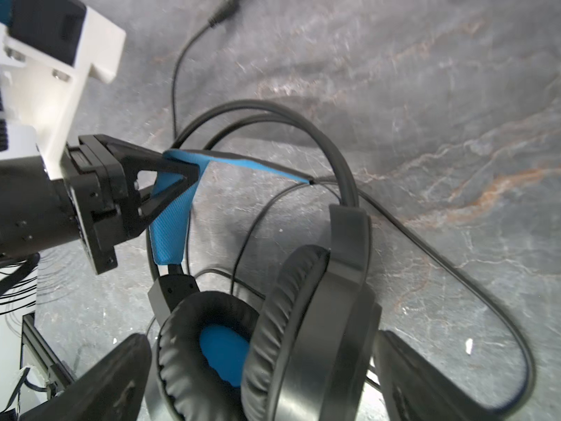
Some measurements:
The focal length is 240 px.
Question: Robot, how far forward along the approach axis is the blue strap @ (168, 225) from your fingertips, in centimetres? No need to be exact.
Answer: Around 12 cm

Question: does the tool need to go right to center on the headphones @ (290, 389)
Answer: Yes

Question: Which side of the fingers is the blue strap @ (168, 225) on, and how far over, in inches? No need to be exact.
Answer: Left 3 in

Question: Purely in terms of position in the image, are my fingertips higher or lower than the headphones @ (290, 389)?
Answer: Higher

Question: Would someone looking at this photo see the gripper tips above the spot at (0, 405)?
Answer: Yes

